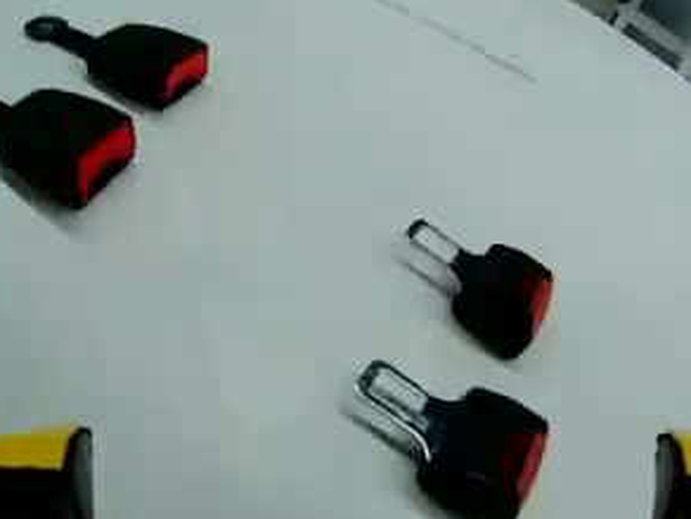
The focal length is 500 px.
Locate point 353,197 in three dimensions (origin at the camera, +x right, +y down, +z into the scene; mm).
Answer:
(6, -45, 363)

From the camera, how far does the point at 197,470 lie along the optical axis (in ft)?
0.725

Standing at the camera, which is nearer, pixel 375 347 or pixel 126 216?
pixel 375 347

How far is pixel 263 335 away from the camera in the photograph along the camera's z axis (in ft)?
0.912

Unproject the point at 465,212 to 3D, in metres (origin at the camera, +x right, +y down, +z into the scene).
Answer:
(0.090, -0.035, 0.369)

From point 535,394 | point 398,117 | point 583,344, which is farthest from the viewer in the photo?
point 398,117

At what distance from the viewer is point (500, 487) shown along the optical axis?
0.212 m

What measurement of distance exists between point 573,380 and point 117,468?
0.263m

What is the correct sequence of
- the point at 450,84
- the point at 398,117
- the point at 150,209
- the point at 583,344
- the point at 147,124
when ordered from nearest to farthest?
the point at 583,344 < the point at 150,209 < the point at 147,124 < the point at 398,117 < the point at 450,84

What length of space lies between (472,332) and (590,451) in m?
0.104

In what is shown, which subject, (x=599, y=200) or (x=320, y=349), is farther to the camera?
(x=599, y=200)

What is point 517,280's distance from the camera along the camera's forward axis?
28.6 centimetres

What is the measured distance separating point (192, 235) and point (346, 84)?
0.797 feet

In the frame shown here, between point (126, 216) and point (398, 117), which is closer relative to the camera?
point (126, 216)

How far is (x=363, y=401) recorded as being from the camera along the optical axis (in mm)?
259

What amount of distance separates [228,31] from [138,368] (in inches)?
16.60

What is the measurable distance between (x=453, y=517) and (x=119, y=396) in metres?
0.180

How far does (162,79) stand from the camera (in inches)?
15.50

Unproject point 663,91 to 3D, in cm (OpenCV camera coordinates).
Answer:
(49.2, -24.9, 62.6)

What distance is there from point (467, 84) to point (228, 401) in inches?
16.53

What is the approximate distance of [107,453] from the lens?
217 millimetres

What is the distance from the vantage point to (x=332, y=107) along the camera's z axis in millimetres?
439

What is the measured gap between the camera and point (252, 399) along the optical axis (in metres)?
0.251
